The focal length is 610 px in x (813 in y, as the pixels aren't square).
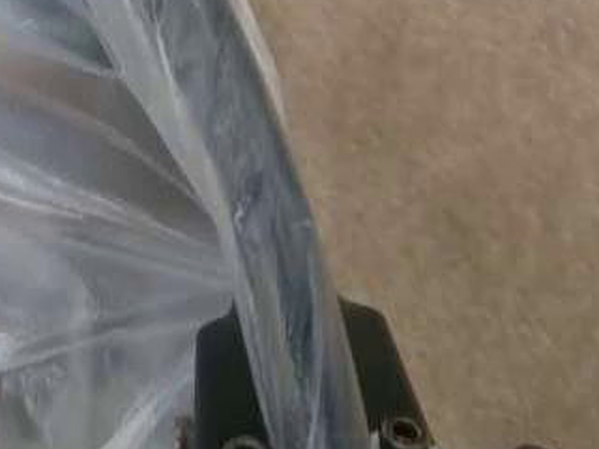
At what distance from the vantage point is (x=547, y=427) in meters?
0.359

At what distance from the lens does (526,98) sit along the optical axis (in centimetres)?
41.1

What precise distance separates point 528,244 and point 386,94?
0.123 meters

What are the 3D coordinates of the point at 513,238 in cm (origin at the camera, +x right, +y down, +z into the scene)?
(12.8, 0.8, 39.3)

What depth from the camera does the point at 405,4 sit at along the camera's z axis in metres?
0.457

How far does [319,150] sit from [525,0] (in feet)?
0.491

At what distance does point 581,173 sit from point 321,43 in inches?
7.46

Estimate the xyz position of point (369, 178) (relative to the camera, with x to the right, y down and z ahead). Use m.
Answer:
(0.046, -0.023, 0.434)

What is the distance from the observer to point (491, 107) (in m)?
0.418

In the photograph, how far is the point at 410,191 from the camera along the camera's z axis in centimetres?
42.2

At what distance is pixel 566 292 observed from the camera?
375mm

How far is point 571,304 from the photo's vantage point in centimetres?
37.2

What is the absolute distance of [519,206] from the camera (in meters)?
0.396

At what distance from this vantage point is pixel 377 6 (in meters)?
0.464

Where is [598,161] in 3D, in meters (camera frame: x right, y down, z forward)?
(0.173, -0.026, 0.387)

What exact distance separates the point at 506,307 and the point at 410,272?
59mm
